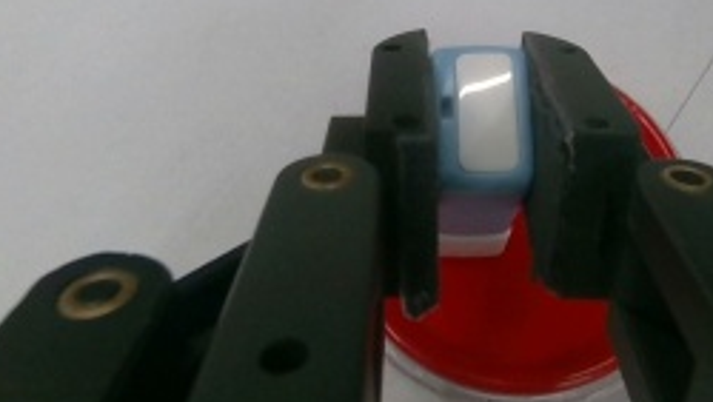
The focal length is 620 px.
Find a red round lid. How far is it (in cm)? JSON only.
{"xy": [511, 340], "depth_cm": 12.3}
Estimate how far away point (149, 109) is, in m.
0.162
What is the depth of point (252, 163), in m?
0.155
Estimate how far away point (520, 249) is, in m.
0.130
